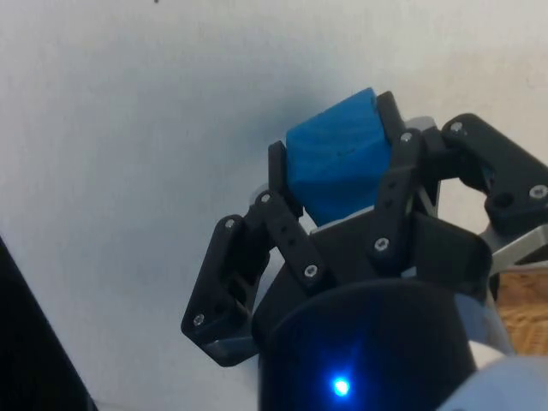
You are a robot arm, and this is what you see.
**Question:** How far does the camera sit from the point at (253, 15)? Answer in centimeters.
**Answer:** 30.6 cm

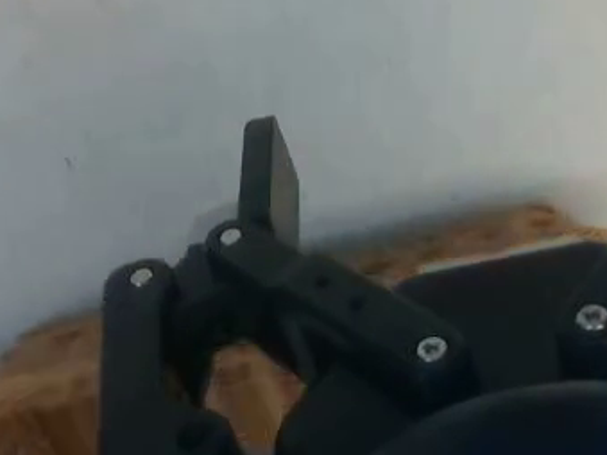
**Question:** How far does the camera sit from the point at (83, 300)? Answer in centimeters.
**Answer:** 45.0 cm

